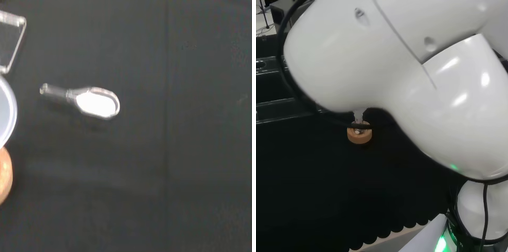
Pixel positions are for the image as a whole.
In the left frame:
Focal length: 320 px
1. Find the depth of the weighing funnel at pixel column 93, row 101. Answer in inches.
about 17.4 in
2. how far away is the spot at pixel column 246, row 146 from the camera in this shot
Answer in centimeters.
about 48.4 cm
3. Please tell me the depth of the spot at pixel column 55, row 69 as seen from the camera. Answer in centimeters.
about 45.4 cm
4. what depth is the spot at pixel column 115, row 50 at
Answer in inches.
about 19.7 in
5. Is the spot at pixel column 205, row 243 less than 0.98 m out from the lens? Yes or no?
yes
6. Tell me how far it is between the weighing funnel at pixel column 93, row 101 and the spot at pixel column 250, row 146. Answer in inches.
about 9.4 in
